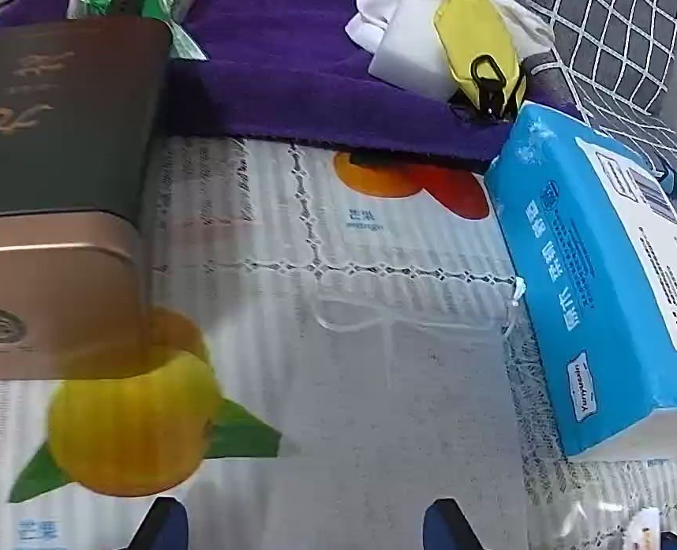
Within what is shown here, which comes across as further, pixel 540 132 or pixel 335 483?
pixel 540 132

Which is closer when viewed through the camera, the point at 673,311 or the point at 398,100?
the point at 673,311

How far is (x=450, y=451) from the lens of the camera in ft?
0.501

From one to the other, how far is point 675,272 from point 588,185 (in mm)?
50

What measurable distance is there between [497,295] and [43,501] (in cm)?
19.1

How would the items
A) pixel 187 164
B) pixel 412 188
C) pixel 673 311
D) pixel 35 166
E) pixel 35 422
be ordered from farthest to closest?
pixel 412 188
pixel 187 164
pixel 673 311
pixel 35 422
pixel 35 166

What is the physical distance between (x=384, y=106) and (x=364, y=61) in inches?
3.48

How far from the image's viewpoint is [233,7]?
0.302 metres

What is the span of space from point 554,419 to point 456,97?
183mm

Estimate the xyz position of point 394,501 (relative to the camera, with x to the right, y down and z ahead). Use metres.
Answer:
(0.018, 0.069, 0.137)

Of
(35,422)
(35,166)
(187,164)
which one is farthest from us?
(187,164)

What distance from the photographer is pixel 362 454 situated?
0.144 metres

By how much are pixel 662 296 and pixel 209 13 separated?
304 mm

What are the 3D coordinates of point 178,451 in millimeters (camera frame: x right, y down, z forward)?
(-46, 50, 128)

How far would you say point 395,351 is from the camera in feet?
0.562

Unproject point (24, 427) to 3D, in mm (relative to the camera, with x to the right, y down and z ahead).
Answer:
(-94, 41, 118)

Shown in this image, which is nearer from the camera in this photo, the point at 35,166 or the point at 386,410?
the point at 35,166

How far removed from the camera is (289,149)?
222 mm

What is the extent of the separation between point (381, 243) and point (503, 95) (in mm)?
102

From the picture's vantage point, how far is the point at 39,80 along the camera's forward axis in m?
0.119

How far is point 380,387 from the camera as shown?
0.161 meters

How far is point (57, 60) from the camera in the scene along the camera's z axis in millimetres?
128

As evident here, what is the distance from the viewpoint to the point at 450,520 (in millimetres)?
94
